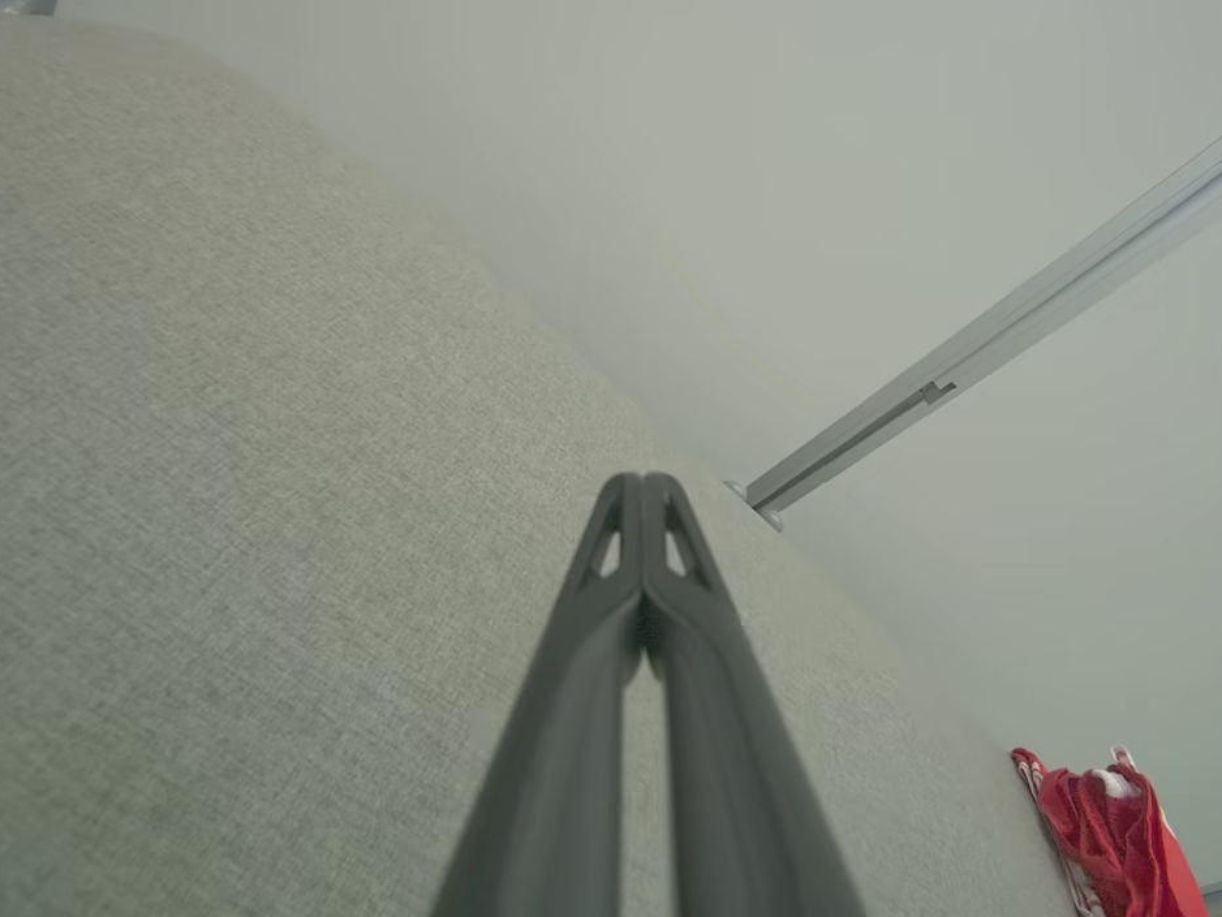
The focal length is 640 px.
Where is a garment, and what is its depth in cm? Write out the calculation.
Position in the image: (1115, 840)
Edge pixels: (1064, 863), (1166, 820)
Apparent size = sqrt((1166 - 1064)^2 + (863 - 820)^2) = 111 px
Physical size: about 7.8 cm
Depth = focal length * physical size / apparent size = 640 * 7.8 / 111 = 45.0 cm
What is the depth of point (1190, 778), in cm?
95.0
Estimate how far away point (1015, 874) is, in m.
0.402
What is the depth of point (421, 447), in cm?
26.6
